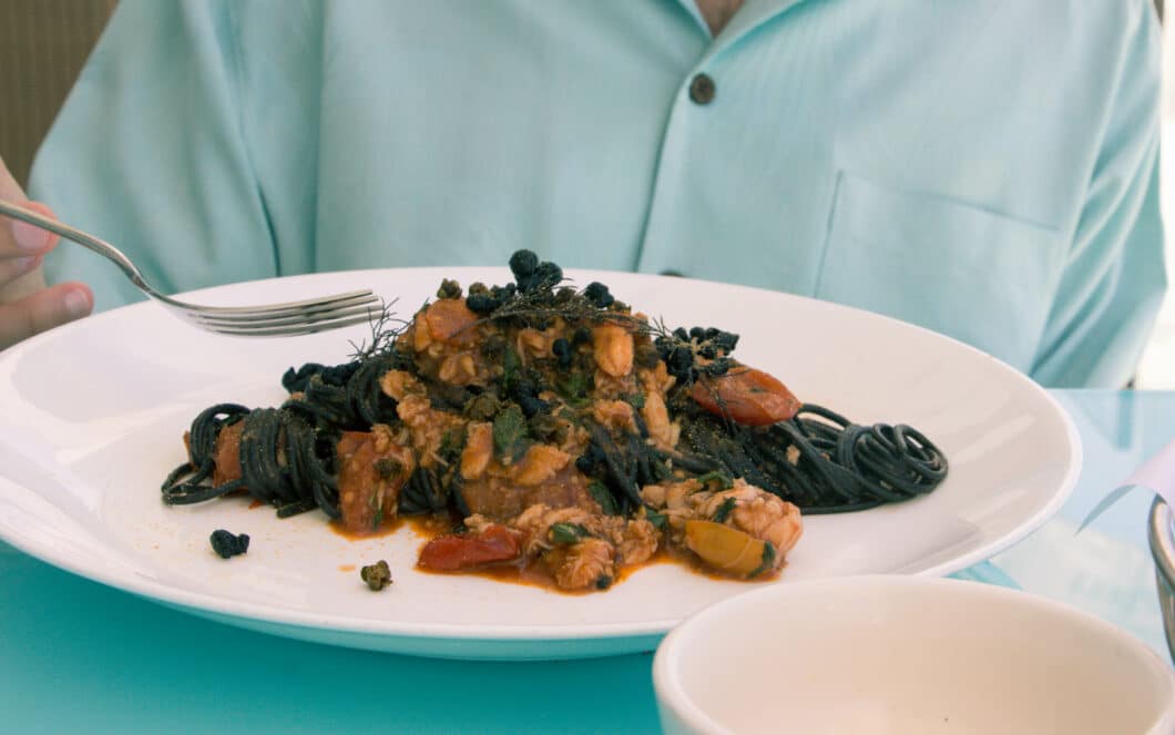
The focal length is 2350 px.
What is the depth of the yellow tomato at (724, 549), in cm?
82.2
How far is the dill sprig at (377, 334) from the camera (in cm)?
93.5
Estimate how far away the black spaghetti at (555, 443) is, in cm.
87.3
